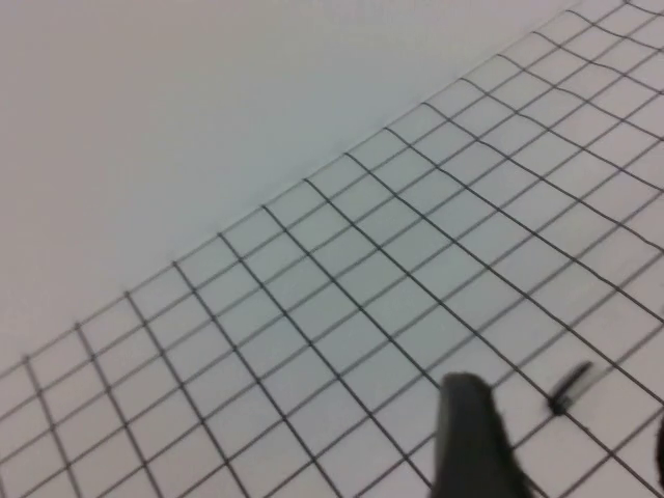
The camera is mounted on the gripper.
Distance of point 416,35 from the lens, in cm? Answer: Point 416,35 sits about 54.6 cm away.
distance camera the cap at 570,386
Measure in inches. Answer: The camera is 16.1 in from the cap at 570,386.
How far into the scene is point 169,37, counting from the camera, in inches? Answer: Estimated at 16.5 in.
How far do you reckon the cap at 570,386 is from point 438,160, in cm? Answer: Around 25.1 cm.
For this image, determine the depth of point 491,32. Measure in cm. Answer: Looks like 60.0 cm.
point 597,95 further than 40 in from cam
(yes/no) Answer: No
